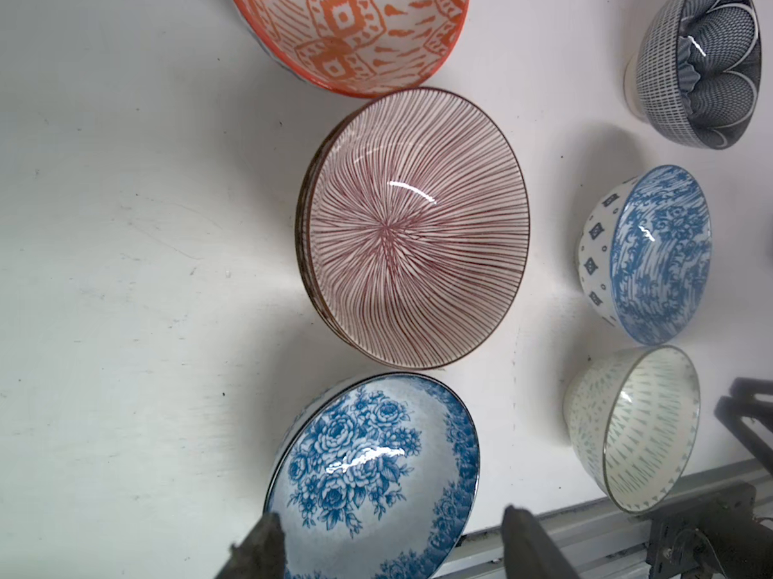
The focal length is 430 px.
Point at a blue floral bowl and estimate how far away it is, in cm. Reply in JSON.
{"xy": [645, 242], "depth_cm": 35.2}
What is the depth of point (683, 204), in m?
0.322
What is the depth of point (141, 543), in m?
0.215
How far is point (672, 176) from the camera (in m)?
0.301
